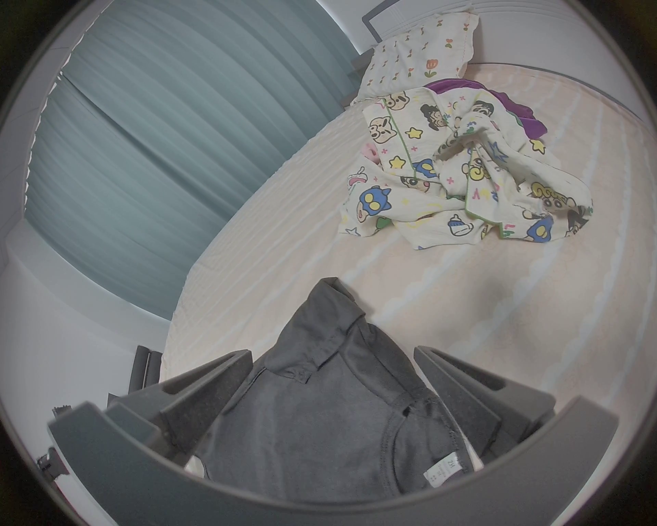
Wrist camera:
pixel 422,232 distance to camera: 18.7 cm.
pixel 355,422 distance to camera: 13.5 cm.
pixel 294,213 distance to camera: 46.0 cm.
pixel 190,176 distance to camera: 103.5 cm.
